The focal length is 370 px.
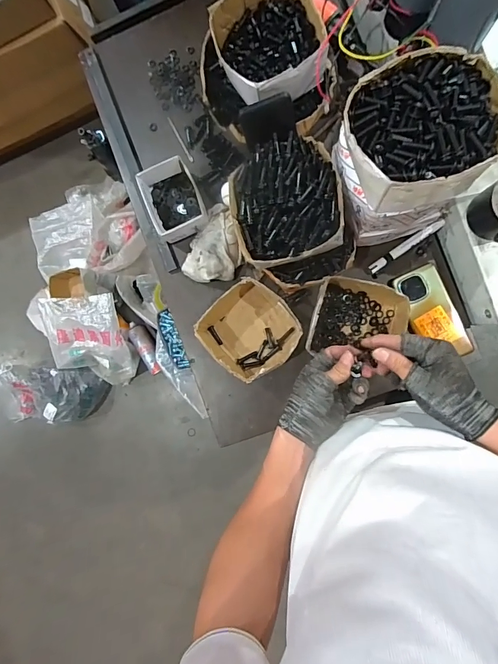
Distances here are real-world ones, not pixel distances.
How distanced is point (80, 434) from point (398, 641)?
1.489 m

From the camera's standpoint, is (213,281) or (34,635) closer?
(213,281)

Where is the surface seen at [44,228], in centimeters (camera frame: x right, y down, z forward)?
(-73.2, -37.0, 133.3)

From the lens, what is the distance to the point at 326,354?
500 mm

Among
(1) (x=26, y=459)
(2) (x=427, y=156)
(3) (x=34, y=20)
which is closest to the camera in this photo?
(2) (x=427, y=156)

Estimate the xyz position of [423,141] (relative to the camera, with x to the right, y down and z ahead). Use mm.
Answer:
(187, -205, 401)

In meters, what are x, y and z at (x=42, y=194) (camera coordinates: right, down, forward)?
(-0.855, -0.570, 1.548)

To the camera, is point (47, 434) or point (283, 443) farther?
point (47, 434)

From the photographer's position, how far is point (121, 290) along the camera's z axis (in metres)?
1.298

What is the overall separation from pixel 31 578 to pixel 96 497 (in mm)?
414

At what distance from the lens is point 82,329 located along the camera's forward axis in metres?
1.270

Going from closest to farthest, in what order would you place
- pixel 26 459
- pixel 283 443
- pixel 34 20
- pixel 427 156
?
pixel 427 156, pixel 283 443, pixel 34 20, pixel 26 459

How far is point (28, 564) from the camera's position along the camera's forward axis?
4.906 feet

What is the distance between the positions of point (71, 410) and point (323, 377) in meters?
1.121

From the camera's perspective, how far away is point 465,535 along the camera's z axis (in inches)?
10.94

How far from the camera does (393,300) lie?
2.107 feet

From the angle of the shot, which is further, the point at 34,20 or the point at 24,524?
the point at 24,524

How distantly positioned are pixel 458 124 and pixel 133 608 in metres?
1.677

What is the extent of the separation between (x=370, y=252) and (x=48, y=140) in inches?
56.22

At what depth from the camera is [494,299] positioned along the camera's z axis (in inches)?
22.34

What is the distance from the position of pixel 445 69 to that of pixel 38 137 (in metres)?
1.542

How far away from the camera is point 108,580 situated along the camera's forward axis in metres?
1.422

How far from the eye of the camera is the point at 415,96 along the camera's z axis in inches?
15.76
